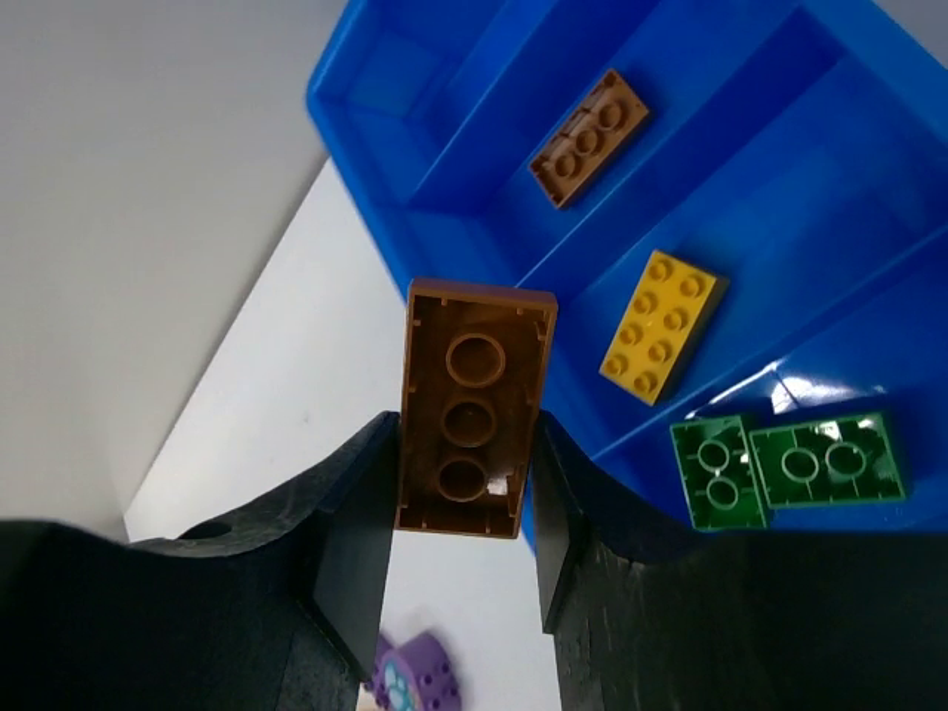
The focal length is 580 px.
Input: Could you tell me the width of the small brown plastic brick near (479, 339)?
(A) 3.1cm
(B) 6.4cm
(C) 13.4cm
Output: (A)
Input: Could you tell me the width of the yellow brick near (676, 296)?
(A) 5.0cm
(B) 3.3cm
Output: (B)
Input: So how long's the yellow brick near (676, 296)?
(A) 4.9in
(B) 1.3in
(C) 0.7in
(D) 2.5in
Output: (D)
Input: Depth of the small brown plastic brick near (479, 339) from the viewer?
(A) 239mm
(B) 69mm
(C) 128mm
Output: (C)
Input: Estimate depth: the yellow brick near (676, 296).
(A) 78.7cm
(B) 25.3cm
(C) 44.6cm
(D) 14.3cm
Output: (B)
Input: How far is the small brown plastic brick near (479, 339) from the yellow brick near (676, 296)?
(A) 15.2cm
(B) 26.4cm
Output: (A)
